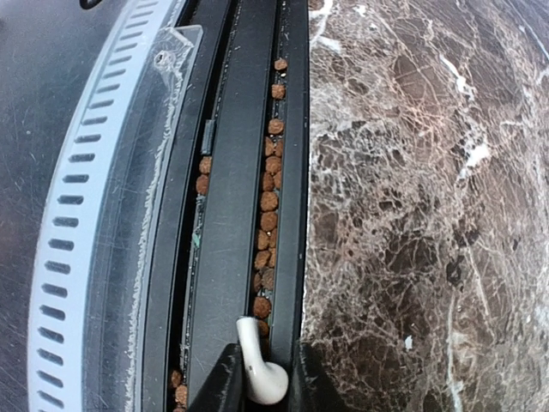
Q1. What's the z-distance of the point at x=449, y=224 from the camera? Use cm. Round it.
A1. The camera is separated from the point at x=449, y=224 by 10 cm.

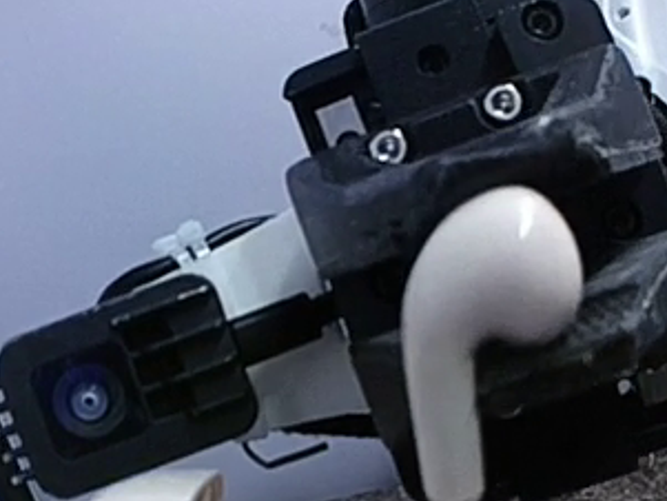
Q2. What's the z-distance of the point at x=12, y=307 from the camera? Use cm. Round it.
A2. The camera is separated from the point at x=12, y=307 by 76 cm.

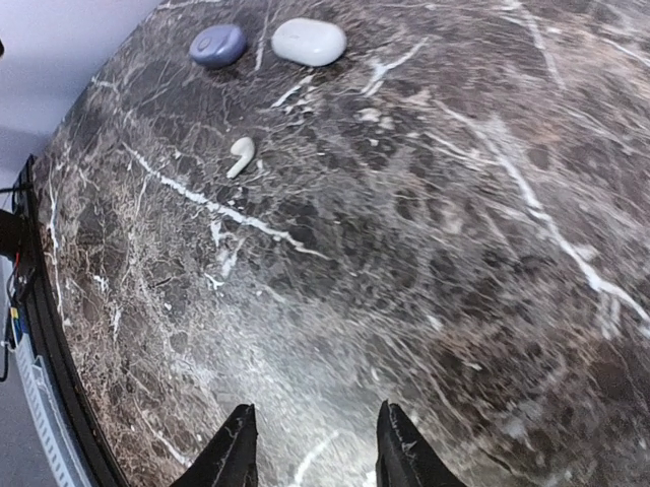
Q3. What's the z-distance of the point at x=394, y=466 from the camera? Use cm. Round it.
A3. The camera is separated from the point at x=394, y=466 by 7 cm.

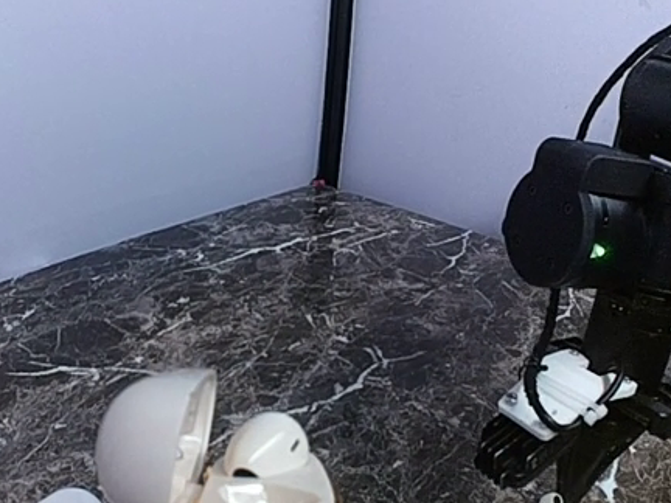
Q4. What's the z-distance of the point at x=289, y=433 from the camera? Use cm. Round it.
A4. The camera is separated from the point at x=289, y=433 by 9 cm.

